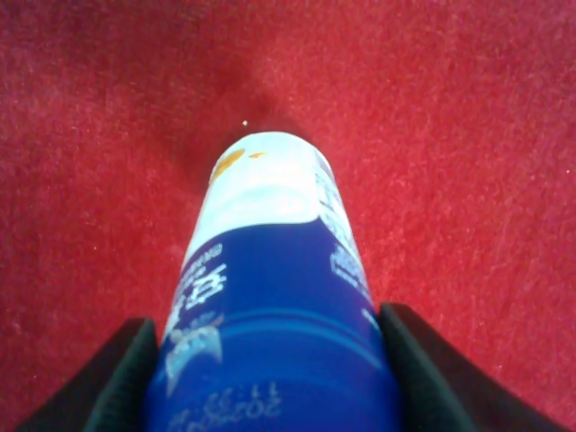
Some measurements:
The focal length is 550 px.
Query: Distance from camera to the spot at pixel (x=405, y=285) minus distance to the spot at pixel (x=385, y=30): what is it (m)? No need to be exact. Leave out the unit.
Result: 0.04
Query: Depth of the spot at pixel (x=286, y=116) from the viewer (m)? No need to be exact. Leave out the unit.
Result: 0.22
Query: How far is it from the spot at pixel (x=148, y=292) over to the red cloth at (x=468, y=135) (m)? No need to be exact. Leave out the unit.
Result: 0.15
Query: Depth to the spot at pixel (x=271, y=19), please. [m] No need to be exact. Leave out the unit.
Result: 0.21
